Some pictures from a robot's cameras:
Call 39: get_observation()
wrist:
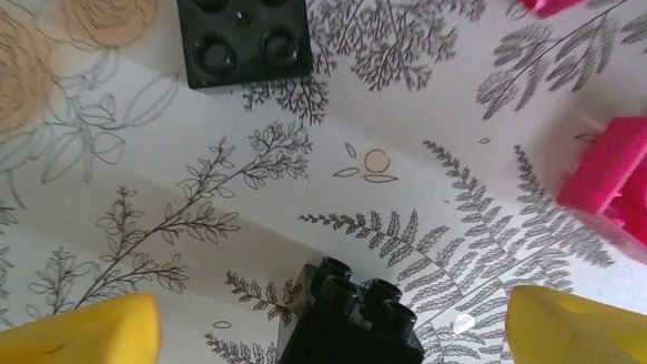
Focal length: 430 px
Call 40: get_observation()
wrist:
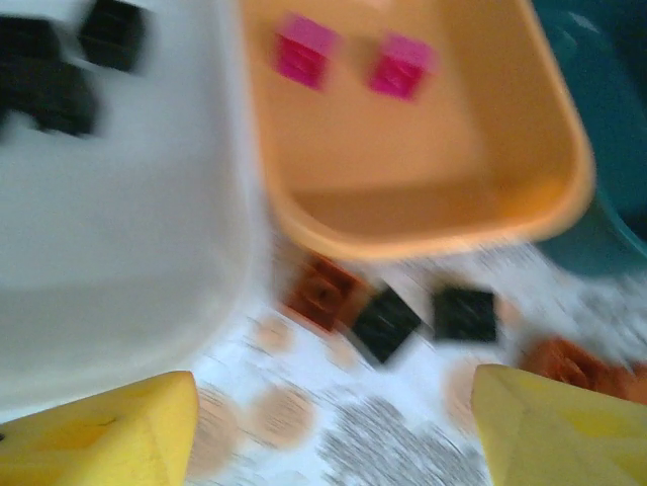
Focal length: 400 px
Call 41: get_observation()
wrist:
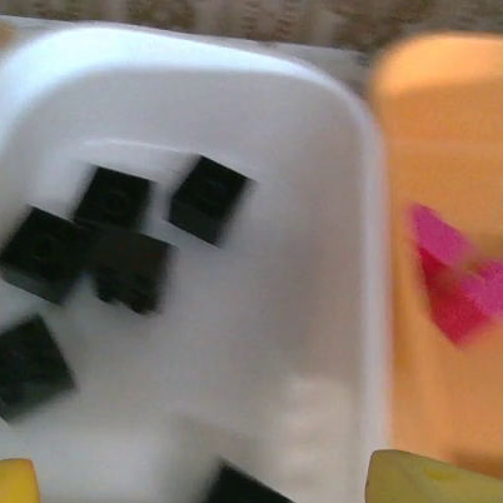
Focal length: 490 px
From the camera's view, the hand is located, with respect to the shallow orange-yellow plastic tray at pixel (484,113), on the left.
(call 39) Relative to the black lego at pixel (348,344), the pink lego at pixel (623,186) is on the right in the image.
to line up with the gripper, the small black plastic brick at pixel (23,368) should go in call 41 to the right.
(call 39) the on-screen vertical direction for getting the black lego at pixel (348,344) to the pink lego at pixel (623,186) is up
